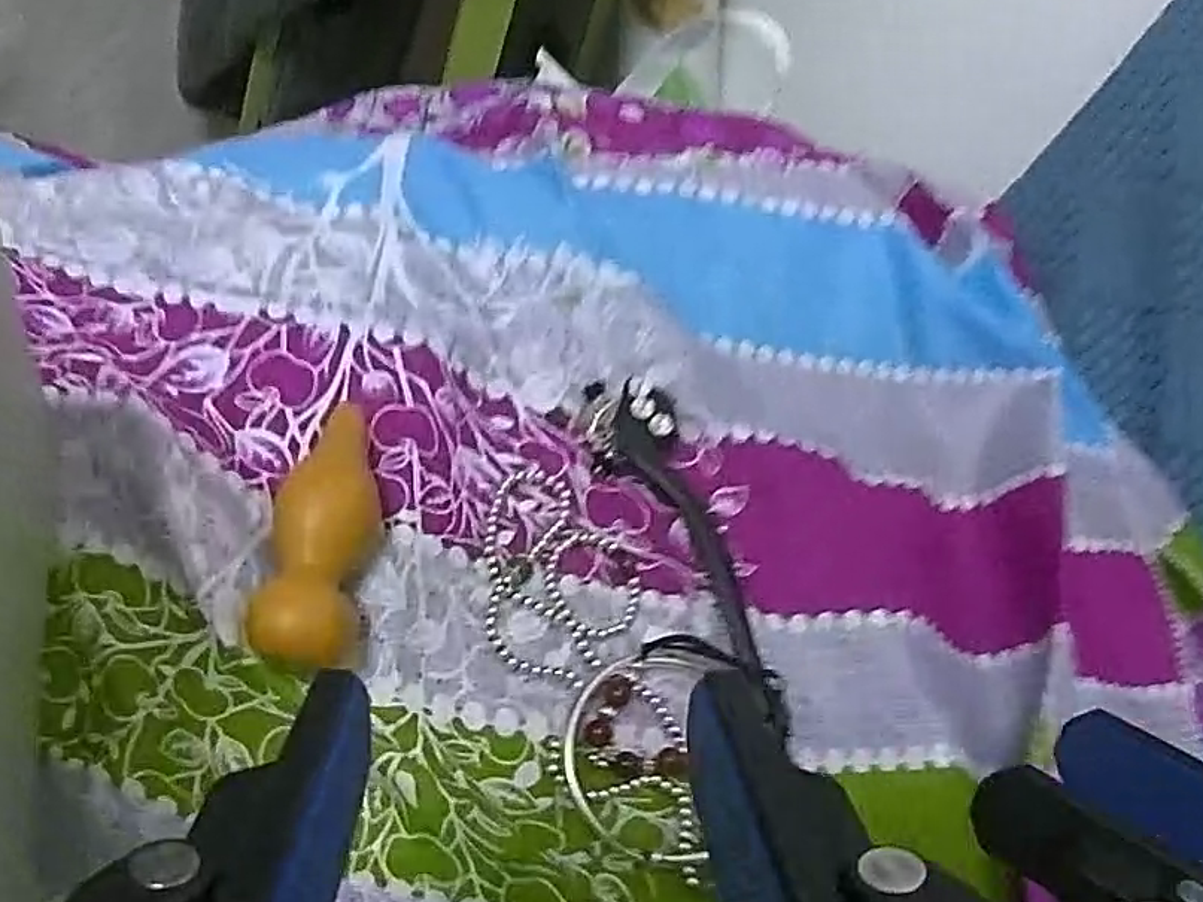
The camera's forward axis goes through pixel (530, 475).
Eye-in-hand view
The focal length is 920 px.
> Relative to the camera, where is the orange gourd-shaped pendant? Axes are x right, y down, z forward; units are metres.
(-0.051, 0.024, 0.225)
